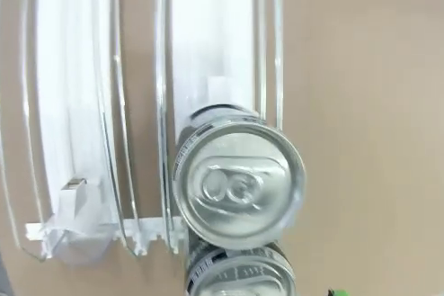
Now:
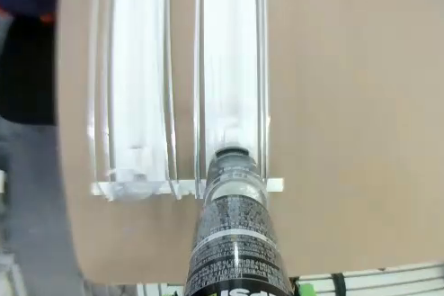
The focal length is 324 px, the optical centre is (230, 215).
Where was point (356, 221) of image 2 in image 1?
[374, 259]
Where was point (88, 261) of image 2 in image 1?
out of view
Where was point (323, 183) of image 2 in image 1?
[339, 216]
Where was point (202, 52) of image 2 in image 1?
[171, 28]
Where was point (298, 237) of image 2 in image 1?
[303, 282]
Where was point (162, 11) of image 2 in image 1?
out of view
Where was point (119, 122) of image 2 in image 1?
[49, 140]
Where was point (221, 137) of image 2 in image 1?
hidden
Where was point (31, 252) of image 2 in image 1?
out of view
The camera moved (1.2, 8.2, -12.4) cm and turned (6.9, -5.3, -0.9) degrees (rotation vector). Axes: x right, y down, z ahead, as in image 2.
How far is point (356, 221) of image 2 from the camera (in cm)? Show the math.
Match in image 1: (374, 259)
Lens distortion: too large to triangulate
Depth ≈ 43.4 cm
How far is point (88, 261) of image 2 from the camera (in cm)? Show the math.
Match in image 1: out of view, so can't triangulate
Depth ≈ 43.8 cm
